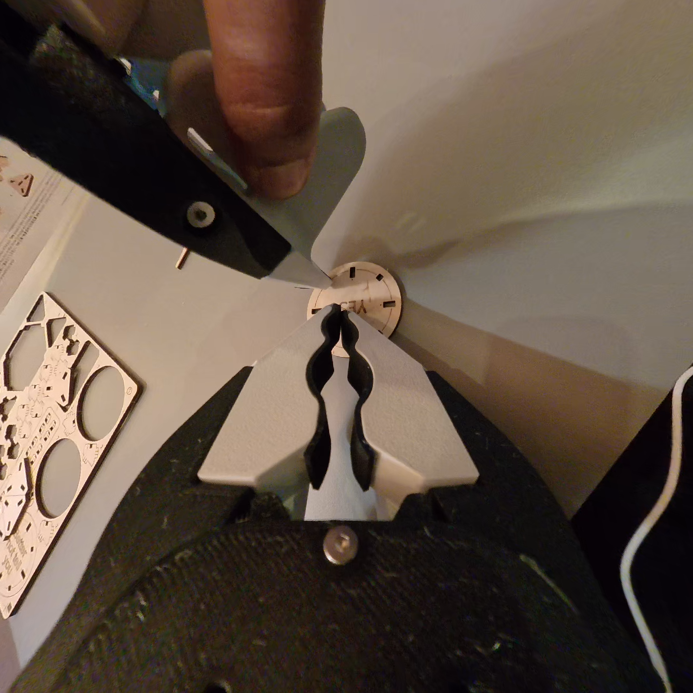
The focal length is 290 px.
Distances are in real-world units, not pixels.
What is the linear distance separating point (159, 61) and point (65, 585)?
0.29 meters

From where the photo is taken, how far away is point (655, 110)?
0.406 ft

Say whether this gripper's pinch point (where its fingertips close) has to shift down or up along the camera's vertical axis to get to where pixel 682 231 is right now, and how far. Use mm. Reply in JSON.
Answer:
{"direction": "up", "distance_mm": 30}

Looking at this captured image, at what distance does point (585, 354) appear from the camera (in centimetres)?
11.5

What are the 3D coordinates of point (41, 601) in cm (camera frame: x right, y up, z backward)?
(-20.1, -16.8, -19.1)

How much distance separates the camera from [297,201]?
0.10 m

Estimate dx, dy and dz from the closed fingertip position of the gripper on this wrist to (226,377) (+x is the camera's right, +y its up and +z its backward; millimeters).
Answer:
(-73, -33, -24)

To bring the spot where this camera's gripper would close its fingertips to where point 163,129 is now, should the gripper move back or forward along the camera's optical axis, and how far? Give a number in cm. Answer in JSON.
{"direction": "back", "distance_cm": 10.4}

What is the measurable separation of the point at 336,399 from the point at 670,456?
0.411 ft

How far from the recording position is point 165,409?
0.19 m

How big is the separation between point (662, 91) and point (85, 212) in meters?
0.42

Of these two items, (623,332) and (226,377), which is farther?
(226,377)

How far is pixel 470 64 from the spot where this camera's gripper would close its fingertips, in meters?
0.16

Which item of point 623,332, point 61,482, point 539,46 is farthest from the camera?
point 61,482

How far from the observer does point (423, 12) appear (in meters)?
0.18

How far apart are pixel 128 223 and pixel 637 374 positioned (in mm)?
351

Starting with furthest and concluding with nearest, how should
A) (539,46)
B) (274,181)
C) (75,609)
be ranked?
(539,46), (274,181), (75,609)

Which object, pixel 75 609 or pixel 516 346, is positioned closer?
pixel 75 609

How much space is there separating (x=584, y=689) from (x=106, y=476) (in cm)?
25.2

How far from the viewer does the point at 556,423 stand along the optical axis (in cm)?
11.3

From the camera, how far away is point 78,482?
203 mm

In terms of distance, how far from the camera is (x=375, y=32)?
0.19 meters

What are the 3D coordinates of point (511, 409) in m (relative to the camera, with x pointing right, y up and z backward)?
(0.068, -0.026, -0.120)

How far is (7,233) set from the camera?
264 mm

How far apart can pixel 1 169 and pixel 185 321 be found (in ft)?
0.79

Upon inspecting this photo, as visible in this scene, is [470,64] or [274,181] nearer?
[274,181]

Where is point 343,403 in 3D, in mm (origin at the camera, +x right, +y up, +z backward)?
(-2, -29, -147)
